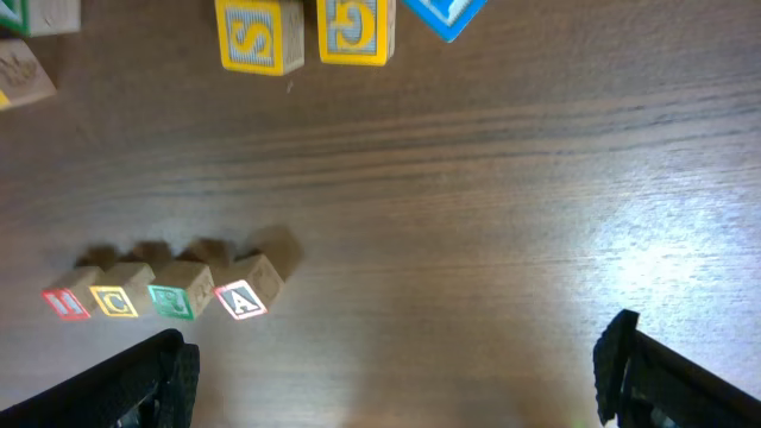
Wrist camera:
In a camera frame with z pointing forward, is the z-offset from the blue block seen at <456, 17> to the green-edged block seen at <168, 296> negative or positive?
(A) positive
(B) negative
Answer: (A)
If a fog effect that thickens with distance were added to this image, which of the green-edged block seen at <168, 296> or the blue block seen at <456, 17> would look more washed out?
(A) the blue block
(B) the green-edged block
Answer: (B)
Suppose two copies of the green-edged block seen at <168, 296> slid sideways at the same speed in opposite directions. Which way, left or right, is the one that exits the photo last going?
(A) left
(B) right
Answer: (B)
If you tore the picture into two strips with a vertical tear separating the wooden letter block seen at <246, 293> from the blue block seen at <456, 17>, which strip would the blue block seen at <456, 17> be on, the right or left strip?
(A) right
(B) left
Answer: (A)
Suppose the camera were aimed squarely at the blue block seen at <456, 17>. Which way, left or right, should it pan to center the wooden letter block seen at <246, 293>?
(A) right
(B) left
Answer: (B)
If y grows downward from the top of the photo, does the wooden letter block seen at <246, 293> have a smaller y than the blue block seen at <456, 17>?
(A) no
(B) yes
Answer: (A)
